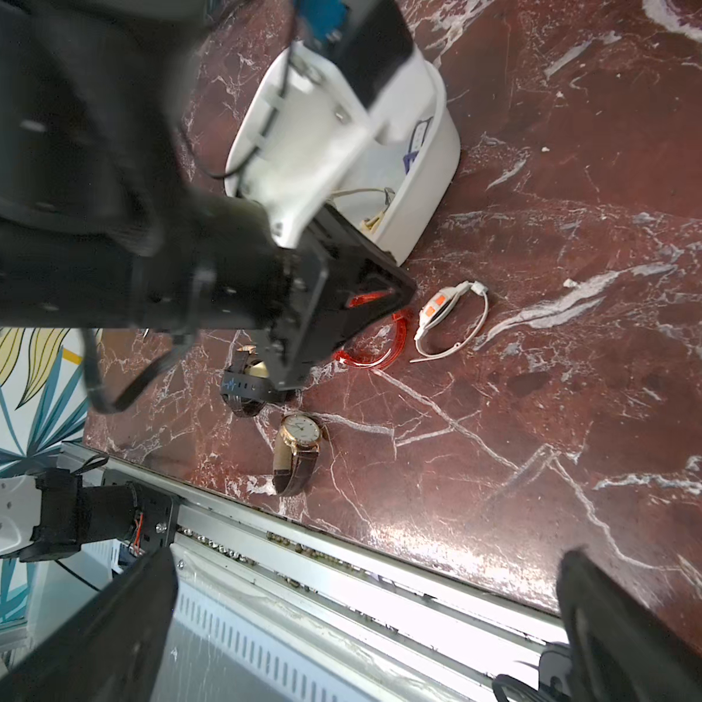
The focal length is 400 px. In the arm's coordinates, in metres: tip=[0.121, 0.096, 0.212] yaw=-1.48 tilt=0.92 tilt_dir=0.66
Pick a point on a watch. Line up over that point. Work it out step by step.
Watch: pixel (299, 432)
Going straight down, the gripper lands at: (542, 503)
Offset right in the image ~ -0.193 m
Offset up in the image ~ 0.047 m
Image right, in the arm's axes = (cos(yaw), sin(yaw)) = (cos(-1.48), sin(-1.48)) = (0.091, -0.996)
Image up, in the arm's axes = (-sin(yaw), cos(yaw)) = (0.996, 0.091)
Move = offset right * image right + offset up * image up = -0.193 * (0.091, -0.996) + 0.047 * (0.996, 0.091) = (0.029, 0.197) m
Target = tip + move = (0.121, 0.096) + (0.029, 0.197) = (0.150, 0.293) m
Distance to move = sqrt(0.029**2 + 0.197**2) = 0.199 m
Lined up before moving (within 0.02 m)? 0.199 >= 0.02, so no
